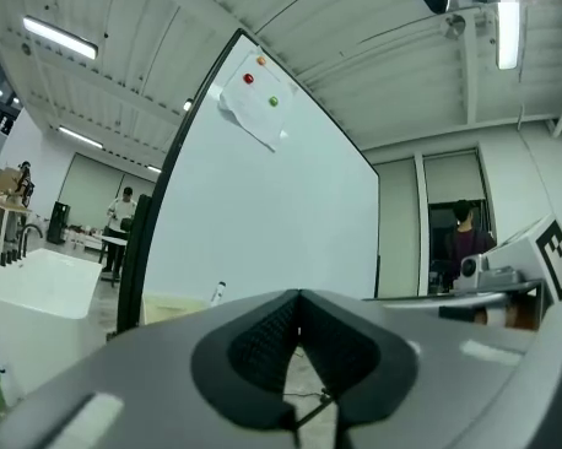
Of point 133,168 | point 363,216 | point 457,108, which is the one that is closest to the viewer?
point 363,216

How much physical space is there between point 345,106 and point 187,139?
2091 millimetres

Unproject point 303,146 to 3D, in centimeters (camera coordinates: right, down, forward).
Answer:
(7.1, -25.2, 56.1)

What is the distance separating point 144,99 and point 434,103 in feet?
12.364

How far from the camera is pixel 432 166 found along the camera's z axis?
1765 millimetres

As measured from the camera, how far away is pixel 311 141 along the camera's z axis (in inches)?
23.21

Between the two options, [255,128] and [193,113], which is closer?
[193,113]

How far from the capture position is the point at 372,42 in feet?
2.805

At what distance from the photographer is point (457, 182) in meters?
1.548

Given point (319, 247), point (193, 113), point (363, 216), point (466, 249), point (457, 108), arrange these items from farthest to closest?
point (457, 108), point (466, 249), point (363, 216), point (319, 247), point (193, 113)

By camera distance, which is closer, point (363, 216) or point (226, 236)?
point (226, 236)

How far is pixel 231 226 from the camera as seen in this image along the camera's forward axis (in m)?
0.395

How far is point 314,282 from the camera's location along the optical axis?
0.599 m

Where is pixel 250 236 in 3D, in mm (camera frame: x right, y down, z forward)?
(-70, 27, 431)

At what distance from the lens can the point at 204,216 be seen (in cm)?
35.3

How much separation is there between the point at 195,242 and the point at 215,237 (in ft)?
0.136

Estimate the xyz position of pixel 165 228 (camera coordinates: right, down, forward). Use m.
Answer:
(-0.201, 0.011, 0.301)

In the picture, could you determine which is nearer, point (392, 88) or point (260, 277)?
point (260, 277)

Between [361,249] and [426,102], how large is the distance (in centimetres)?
191.5

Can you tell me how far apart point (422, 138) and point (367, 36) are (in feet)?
4.697

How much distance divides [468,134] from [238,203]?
2611 mm

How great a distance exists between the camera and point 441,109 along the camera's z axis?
4.546 feet

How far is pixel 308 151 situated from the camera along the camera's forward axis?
1.893ft
